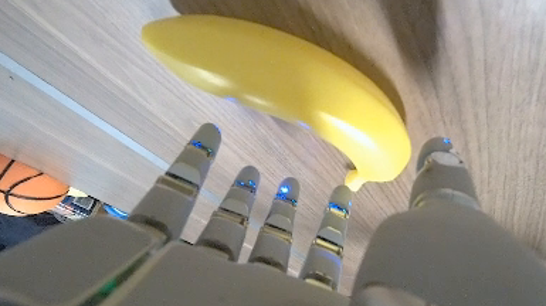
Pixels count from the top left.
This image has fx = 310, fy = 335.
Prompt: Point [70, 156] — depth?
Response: It's 413 mm away.

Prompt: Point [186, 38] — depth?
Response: It's 150 mm away.

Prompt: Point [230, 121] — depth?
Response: It's 243 mm away.

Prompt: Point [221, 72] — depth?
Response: It's 146 mm away.

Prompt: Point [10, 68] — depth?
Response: It's 274 mm away.

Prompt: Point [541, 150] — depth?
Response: It's 164 mm away.

